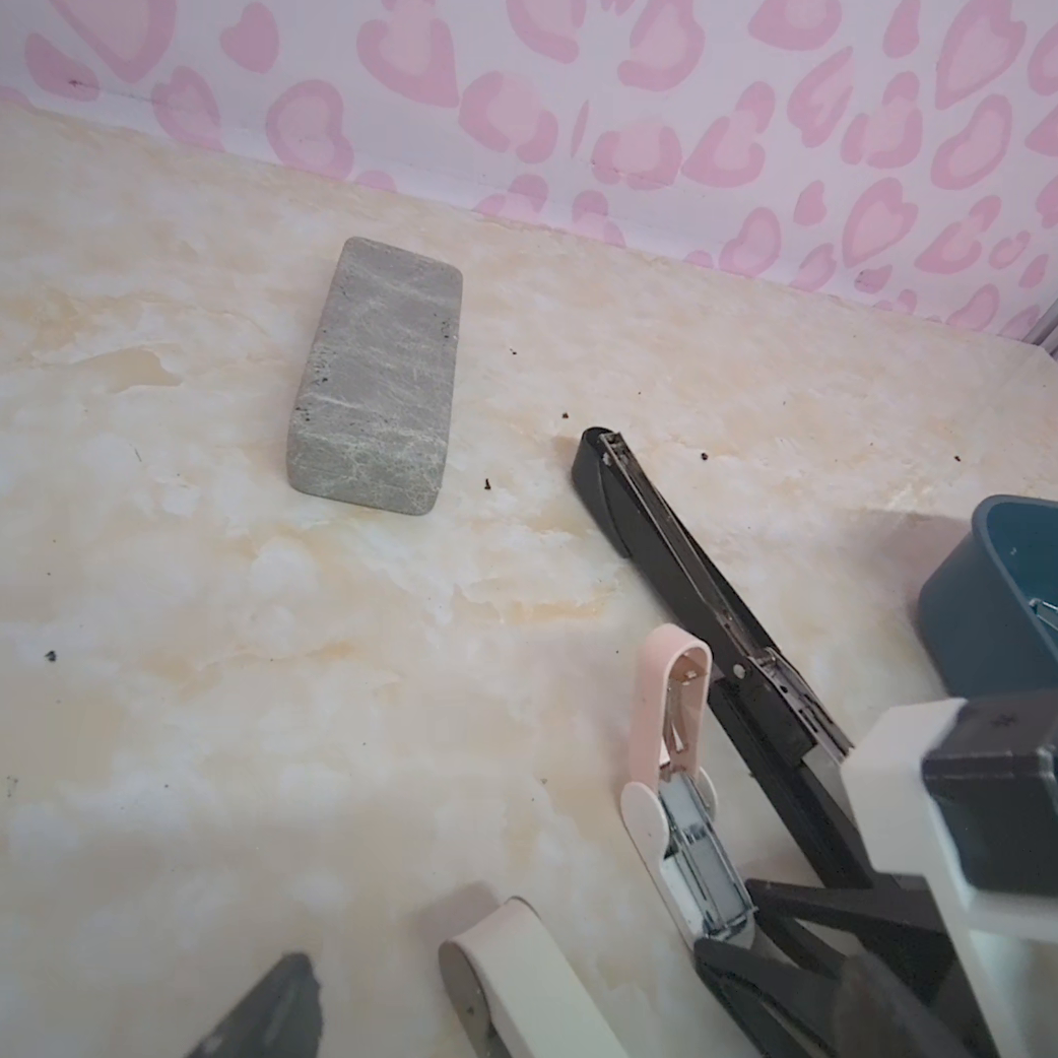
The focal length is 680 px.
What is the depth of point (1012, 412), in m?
0.625
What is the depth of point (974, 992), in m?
0.155
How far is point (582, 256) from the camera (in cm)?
52.7
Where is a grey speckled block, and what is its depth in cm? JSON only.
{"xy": [377, 390], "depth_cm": 30.8}
